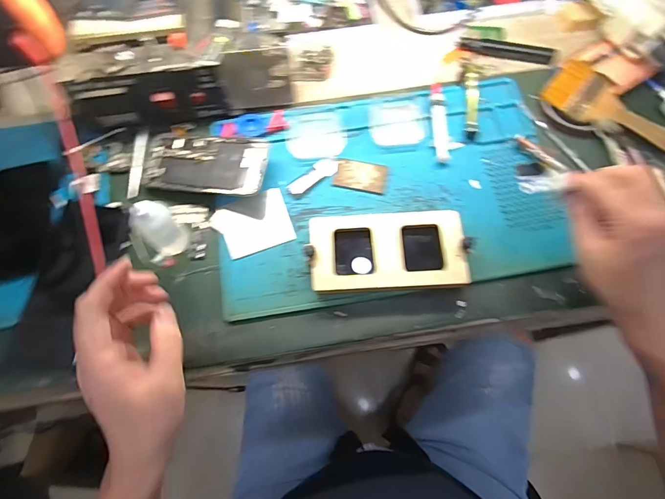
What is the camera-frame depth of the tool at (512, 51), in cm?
49.5
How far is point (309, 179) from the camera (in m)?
0.434
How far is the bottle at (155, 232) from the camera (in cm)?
38.4
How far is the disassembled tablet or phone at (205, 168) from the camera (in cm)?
43.3
